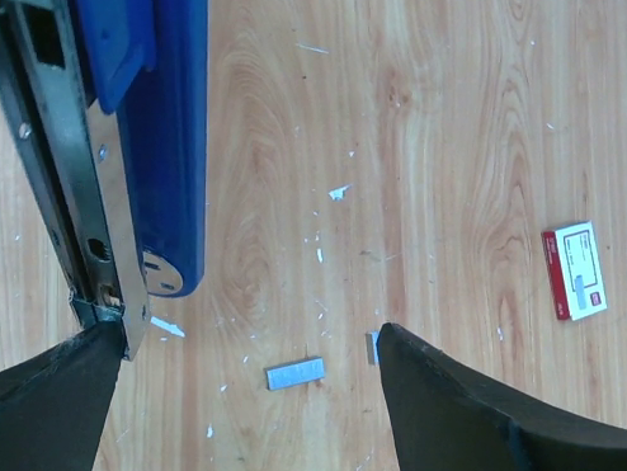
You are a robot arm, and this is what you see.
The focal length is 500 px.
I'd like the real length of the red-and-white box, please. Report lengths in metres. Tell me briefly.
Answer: The real-world length of the red-and-white box comes to approximately 0.070 m.
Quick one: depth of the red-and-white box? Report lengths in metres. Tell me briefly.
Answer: The red-and-white box appears at a camera distance of 0.364 m.
